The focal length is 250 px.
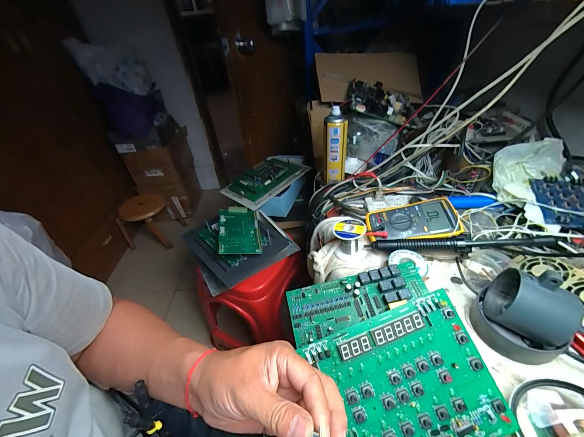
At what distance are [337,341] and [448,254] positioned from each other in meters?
0.30

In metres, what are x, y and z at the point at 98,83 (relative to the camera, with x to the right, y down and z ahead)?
(-0.926, -0.645, 1.211)

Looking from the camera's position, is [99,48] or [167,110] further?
[167,110]

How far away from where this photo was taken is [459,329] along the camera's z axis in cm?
30.4

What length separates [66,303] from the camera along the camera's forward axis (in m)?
0.25

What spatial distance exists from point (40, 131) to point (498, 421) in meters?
1.71

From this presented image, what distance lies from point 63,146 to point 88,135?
0.12m

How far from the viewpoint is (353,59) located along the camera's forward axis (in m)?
0.87

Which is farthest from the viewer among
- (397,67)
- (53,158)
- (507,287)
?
(53,158)

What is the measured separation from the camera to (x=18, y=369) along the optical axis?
0.19m

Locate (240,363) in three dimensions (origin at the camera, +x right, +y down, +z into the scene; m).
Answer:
(-0.046, 0.131, 0.228)

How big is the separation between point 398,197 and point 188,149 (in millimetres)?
1522

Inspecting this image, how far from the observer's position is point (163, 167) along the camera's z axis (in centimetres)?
148.6

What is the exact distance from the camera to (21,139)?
1059mm

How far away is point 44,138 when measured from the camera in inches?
44.90

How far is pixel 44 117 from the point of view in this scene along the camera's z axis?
1136mm

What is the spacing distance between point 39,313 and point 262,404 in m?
0.21

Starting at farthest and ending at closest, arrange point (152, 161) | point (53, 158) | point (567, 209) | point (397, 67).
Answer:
point (152, 161)
point (53, 158)
point (397, 67)
point (567, 209)

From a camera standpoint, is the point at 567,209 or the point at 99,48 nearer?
the point at 567,209

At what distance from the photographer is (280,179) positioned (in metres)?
0.94

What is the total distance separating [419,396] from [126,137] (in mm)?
1600

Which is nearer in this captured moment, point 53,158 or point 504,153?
point 504,153

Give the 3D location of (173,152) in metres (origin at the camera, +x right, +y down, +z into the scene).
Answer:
(-0.701, -0.389, 1.496)
